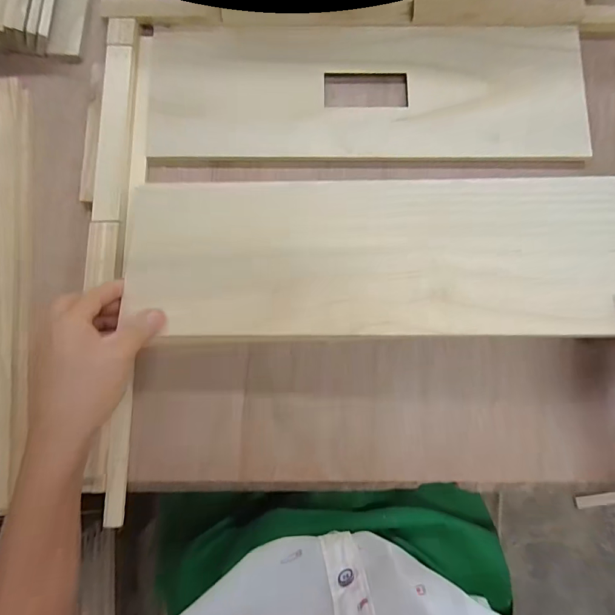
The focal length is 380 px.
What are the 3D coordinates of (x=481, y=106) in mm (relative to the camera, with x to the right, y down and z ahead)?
(185, -213, 402)

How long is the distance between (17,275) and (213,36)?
0.32 m

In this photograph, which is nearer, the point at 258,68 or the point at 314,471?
the point at 314,471

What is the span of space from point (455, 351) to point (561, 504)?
95.9 centimetres

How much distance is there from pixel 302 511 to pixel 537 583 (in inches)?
36.88

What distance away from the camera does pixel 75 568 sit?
10.25 inches

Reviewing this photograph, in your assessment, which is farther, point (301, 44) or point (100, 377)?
point (301, 44)

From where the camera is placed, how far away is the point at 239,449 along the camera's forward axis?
0.35m

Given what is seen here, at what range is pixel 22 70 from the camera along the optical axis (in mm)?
404

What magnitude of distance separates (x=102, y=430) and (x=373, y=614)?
0.863 ft

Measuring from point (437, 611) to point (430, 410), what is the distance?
165mm

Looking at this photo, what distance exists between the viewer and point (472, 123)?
0.40 meters

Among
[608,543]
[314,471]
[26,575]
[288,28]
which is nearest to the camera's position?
[26,575]

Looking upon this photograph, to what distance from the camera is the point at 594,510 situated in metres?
0.99

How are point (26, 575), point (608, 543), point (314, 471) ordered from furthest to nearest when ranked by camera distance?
point (608, 543) → point (314, 471) → point (26, 575)

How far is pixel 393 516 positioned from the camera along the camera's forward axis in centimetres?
36.8

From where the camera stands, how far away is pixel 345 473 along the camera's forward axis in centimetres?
34.7

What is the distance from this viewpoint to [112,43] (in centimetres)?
39.3

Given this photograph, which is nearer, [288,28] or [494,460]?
[494,460]

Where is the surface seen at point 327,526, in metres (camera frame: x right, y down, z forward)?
(0.019, 0.215, 0.372)

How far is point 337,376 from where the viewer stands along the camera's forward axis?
360 millimetres

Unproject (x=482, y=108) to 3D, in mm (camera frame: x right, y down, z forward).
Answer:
(185, -211, 402)

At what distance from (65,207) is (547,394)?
20.43 inches
